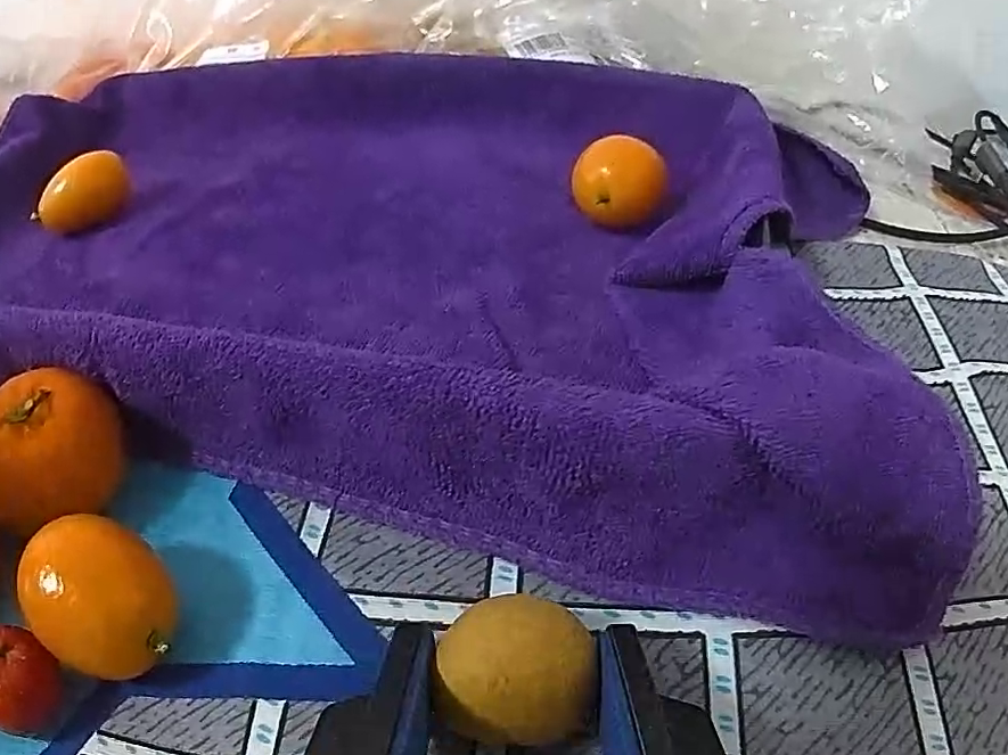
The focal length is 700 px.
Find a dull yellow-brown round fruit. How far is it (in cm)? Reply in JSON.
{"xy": [516, 665], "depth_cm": 10.5}
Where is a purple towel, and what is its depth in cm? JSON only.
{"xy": [352, 289], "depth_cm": 20.1}
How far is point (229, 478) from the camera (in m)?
0.159
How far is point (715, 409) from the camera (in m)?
0.118
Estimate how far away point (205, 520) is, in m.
0.152
